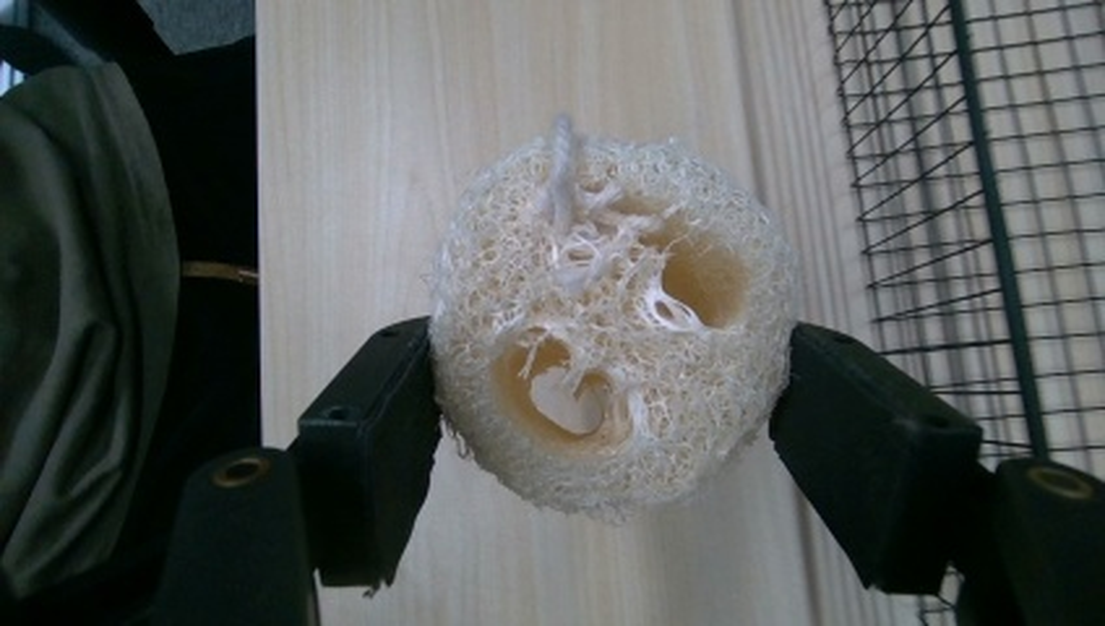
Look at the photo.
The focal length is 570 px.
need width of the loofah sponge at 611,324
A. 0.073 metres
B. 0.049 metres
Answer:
B.
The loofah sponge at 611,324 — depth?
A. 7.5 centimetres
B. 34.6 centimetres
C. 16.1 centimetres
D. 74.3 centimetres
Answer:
A.
